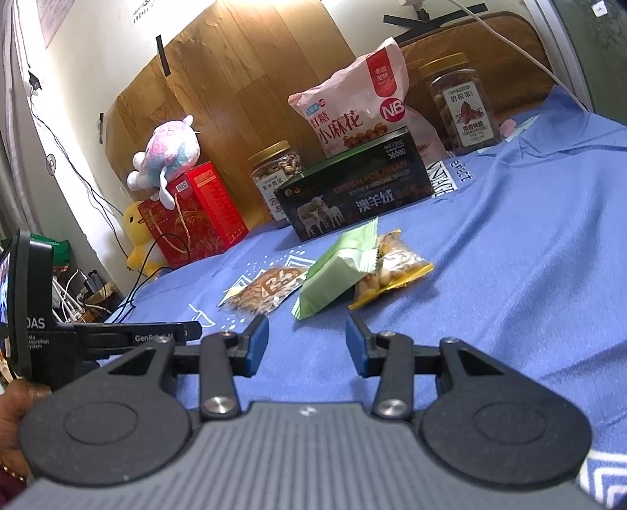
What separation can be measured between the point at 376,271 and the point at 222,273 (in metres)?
0.294

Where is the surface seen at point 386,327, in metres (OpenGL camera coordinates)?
(0.051, -0.047, -0.176)

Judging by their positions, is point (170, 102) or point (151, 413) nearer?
point (151, 413)

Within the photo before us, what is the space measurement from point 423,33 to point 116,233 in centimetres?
104.1

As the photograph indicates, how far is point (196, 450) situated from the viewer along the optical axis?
41 millimetres

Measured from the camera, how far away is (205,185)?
0.589 meters

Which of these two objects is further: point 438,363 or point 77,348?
point 77,348

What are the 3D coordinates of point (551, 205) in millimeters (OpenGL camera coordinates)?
(201, 39, -174)

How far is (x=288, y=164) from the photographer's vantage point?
20.84 inches

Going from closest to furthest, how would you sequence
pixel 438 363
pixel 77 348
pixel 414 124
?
1. pixel 438 363
2. pixel 77 348
3. pixel 414 124

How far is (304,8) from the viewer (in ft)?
1.405

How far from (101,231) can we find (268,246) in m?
0.712

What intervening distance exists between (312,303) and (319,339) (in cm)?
3.5

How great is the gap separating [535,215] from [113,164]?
99.2cm

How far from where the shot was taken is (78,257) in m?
0.794

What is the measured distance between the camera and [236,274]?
41.8 cm

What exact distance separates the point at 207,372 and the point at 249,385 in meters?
0.137

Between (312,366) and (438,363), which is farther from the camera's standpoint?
(312,366)

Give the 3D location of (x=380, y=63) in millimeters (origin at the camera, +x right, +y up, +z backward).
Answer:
(127, 325, -412)

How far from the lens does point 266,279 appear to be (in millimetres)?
323

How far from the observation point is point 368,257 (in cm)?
19.8

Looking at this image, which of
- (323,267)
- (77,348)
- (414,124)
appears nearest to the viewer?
(77,348)

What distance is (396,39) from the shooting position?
16.67 inches
